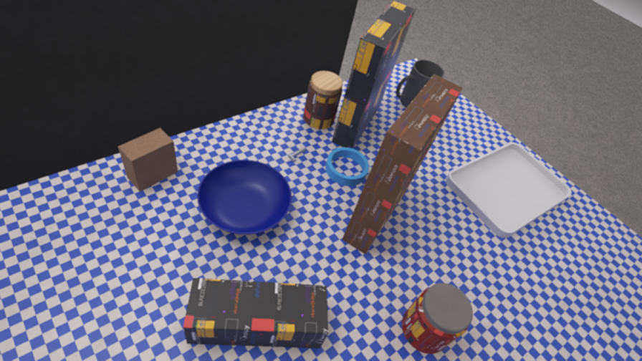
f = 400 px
how far away is the tray at [507, 188] from the camera in this shot
Tell me briefly.
=> The range from the camera to the tray at [507, 188] is 0.936 metres.
how far away is point [153, 230] from the camera in this shot
Tell me briefly.
=> The range from the camera to point [153, 230] is 0.709 metres.
how far away is the box at [256, 314] from the camera in this shot
Tell me briefly.
=> The range from the camera to the box at [256, 314] is 0.576 metres.
